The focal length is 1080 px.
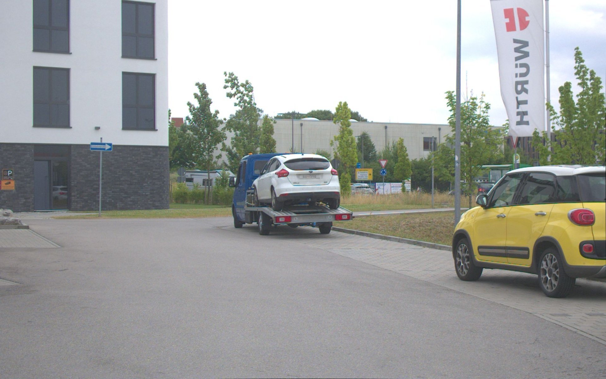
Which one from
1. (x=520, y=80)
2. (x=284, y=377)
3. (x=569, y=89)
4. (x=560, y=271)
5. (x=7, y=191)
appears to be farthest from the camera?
(x=7, y=191)

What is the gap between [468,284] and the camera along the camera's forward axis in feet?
50.9

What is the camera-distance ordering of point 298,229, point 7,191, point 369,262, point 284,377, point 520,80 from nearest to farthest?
1. point 284,377
2. point 369,262
3. point 298,229
4. point 520,80
5. point 7,191

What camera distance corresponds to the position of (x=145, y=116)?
48.8m

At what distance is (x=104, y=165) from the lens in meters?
47.3

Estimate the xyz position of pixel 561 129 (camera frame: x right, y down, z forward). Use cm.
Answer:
(629, -136, 2611)

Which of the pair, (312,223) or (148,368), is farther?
(312,223)

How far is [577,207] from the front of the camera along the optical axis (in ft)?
43.4

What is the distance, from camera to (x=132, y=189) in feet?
158

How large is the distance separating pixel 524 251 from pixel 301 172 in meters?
13.9

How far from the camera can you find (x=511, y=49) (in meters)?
30.5

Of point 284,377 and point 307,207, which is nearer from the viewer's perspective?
point 284,377

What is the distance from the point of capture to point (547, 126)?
97.8 feet

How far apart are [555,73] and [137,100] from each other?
24109 mm

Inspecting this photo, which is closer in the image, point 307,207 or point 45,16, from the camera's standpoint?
point 307,207

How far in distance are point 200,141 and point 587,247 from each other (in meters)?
46.4

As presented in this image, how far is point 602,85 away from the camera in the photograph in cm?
2569

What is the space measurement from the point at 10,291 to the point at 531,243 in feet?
21.7

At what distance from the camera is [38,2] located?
150 ft

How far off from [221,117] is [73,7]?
44.6 ft

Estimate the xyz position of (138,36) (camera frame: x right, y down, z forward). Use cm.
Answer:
(-733, -667, 4887)

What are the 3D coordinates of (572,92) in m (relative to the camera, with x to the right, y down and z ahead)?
(6.42, -2.19, 25.59)

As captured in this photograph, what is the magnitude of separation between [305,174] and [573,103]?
22.7ft
